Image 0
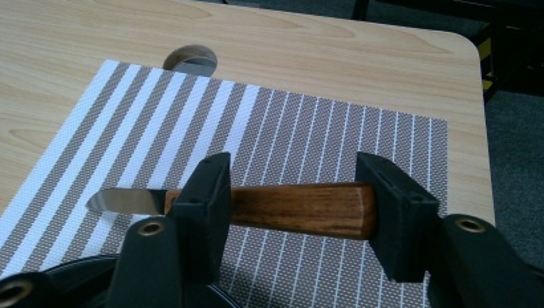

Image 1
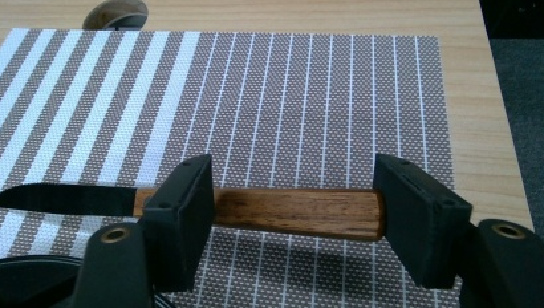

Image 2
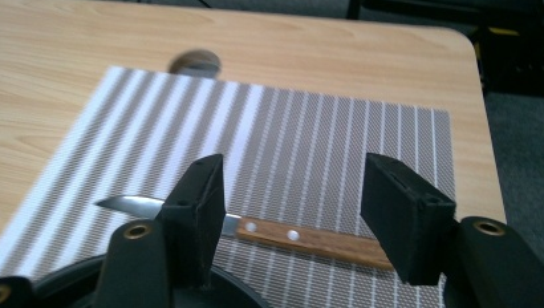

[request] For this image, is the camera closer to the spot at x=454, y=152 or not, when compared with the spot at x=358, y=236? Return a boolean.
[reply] false
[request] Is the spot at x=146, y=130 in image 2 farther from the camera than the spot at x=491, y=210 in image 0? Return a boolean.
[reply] true
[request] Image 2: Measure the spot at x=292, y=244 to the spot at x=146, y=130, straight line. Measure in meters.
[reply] 0.149 m
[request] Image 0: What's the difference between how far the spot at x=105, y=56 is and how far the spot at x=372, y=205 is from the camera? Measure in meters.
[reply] 0.184 m
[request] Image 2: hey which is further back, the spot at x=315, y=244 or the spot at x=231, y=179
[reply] the spot at x=231, y=179
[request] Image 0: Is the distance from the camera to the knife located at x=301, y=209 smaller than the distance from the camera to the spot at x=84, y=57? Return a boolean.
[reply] true
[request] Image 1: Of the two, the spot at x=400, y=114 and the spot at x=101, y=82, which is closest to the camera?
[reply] the spot at x=400, y=114
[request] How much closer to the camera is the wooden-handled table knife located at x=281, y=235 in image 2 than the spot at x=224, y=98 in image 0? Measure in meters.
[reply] 0.058 m
